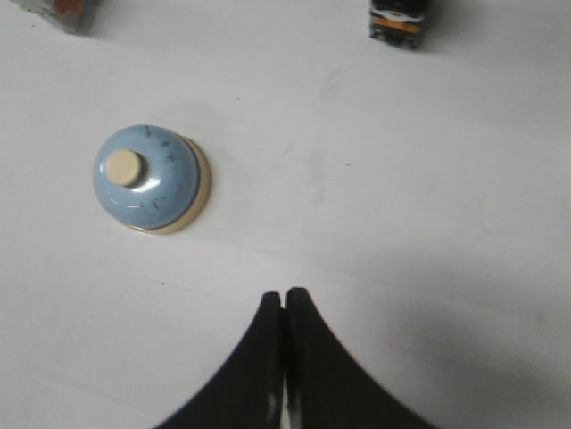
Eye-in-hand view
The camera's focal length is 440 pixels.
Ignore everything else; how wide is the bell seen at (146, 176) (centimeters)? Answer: 6.6
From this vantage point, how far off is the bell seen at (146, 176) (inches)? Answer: 9.3
